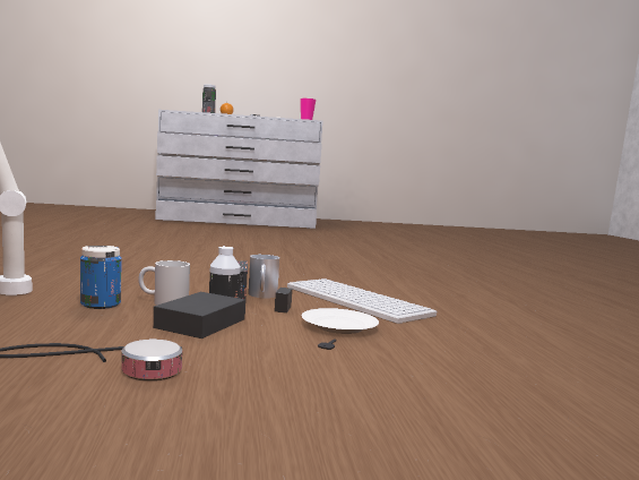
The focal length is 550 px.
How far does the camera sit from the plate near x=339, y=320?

The depth of the plate near x=339, y=320 is 111.3cm.

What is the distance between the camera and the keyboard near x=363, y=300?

The estimated depth of the keyboard near x=363, y=300 from the camera is 125.2cm.

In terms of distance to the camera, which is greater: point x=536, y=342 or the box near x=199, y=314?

Checking point x=536, y=342 against the box near x=199, y=314, the farther from the camera turns out to be point x=536, y=342.

